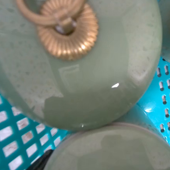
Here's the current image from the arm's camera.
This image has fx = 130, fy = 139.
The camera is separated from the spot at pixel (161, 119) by 130 mm.
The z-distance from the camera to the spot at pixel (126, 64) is 47 mm.
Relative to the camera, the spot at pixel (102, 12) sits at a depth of 46 mm.
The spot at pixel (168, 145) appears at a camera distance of 57 mm.
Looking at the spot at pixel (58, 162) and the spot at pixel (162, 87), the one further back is the spot at pixel (162, 87).
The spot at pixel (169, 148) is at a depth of 56 mm.
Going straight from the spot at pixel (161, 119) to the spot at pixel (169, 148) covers 87 mm.
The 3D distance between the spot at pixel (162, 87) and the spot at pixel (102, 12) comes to 115 mm.
